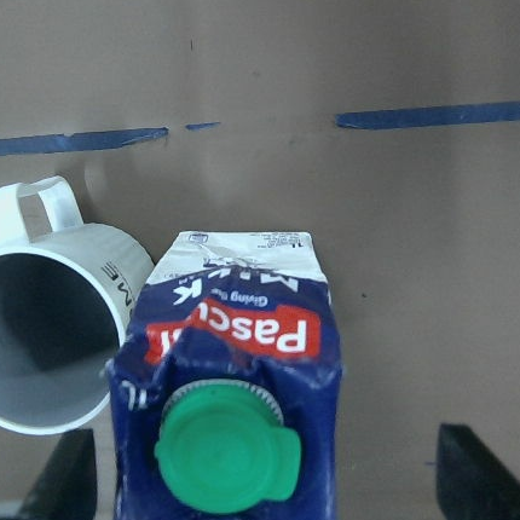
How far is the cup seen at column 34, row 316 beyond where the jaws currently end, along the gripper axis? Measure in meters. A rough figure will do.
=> 0.15 m
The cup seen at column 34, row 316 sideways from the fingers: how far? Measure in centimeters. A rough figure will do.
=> left 12 cm
